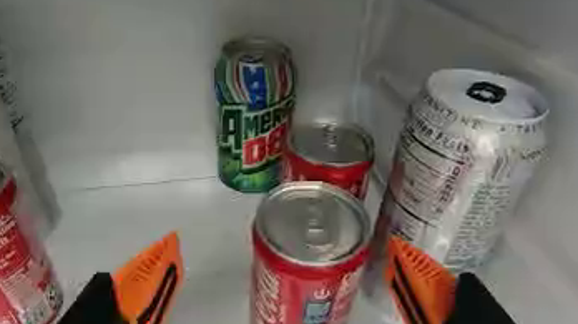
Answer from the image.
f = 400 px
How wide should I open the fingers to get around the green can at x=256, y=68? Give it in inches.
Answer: 2.2 in
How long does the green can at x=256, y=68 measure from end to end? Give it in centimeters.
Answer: 12.7 cm
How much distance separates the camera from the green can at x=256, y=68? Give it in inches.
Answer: 11.3 in
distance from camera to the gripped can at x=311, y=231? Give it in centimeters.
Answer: 18.1 cm
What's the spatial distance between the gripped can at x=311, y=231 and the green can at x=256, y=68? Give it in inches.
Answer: 6.0 in
